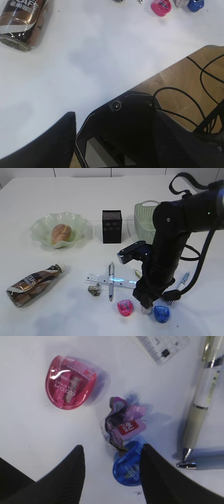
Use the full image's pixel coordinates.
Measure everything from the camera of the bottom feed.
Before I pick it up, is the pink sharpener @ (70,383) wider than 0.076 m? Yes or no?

no

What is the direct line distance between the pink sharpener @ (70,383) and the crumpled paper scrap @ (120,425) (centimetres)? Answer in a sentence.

The Euclidean distance from the pink sharpener @ (70,383) to the crumpled paper scrap @ (120,425) measures 5.3 cm.

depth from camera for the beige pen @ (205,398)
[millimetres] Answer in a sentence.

Along the camera's viewing axis, the beige pen @ (205,398) is 139 mm out.

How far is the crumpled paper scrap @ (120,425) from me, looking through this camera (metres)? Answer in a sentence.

The range from the camera to the crumpled paper scrap @ (120,425) is 0.135 m.

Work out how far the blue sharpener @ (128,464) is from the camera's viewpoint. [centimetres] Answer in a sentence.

Looking through the camera, the blue sharpener @ (128,464) is about 15.6 cm away.

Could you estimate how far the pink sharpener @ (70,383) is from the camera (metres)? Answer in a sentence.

The pink sharpener @ (70,383) sits 0.138 m from the camera.

